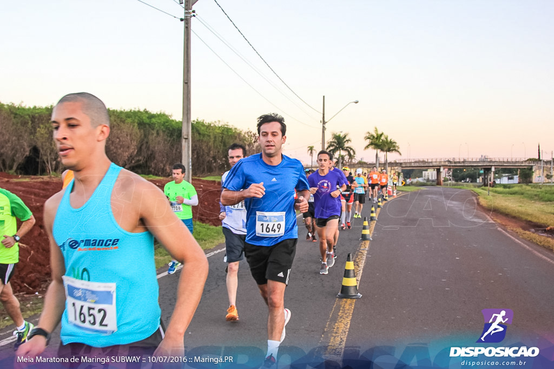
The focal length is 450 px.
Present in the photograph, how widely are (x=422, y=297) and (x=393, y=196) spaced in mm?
29240

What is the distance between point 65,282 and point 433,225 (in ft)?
50.3

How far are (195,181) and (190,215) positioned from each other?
61.9 ft

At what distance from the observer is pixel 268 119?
15.0ft

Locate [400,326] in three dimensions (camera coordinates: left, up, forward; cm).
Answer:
(-140, -162, 514)

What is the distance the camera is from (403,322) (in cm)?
528

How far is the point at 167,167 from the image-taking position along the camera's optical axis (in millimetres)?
33625

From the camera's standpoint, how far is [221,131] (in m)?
51.4

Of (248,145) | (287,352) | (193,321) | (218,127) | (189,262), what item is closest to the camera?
(189,262)

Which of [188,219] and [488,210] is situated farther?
[488,210]

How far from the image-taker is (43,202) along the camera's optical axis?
12188mm

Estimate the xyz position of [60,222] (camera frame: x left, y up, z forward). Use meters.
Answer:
(0.93, -0.17, 1.94)

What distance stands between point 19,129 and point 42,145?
2.49m

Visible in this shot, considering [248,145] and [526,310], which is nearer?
[526,310]

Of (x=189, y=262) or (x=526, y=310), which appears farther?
(x=526, y=310)

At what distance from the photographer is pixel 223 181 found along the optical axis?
5465 mm

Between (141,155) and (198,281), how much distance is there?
32959 mm

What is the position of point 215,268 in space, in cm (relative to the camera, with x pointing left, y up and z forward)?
(117, -159, 851)

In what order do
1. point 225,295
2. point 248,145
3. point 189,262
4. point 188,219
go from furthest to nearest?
1. point 248,145
2. point 188,219
3. point 225,295
4. point 189,262

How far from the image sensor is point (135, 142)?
2962 centimetres

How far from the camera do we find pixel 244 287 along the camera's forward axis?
7.11 metres

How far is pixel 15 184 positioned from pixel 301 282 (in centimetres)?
1279

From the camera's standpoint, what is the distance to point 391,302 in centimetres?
619
